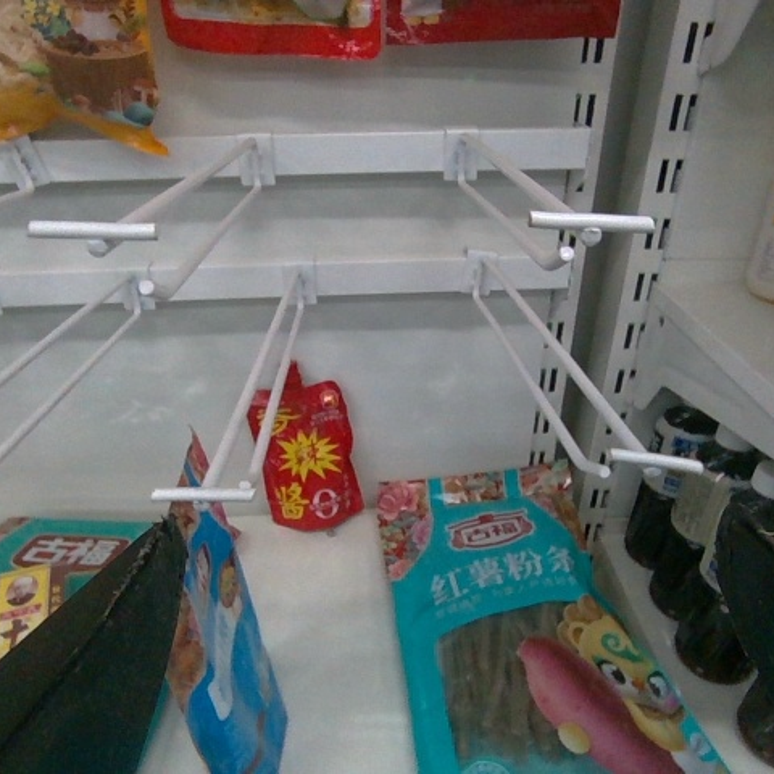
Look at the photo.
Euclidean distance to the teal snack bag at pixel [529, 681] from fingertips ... 39.8 centimetres
